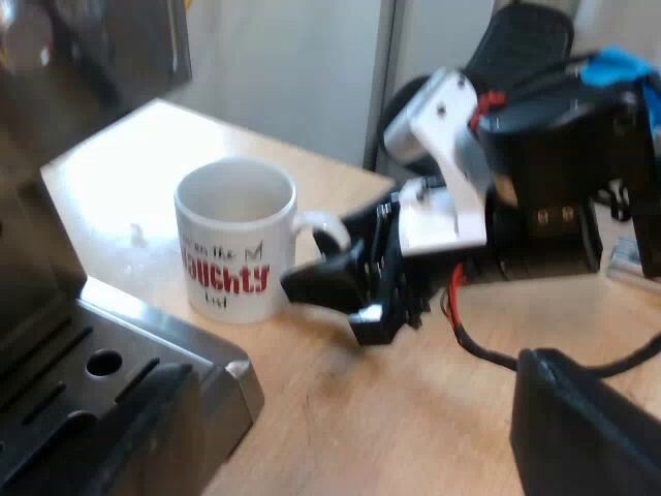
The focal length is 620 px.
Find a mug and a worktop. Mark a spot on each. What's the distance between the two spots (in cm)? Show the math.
Mug: pixel (237, 240), depth ~ 39.0 cm
Worktop: pixel (341, 413), depth ~ 40.1 cm
Difference across the image ~ 12.8 cm
Depth difference = 40.1 - 39.0 = 1.1 cm
Total distance = sqrt(difference across the image**2 + depth difference**2) = sqrt(12.8**2 + 1.1**2) = 12.8 cm
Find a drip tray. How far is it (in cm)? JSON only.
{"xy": [114, 382], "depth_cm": 33.6}
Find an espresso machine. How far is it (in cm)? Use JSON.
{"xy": [41, 301], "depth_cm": 36.6}
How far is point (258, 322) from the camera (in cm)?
45.2
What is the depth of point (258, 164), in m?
0.442
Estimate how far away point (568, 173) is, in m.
0.282
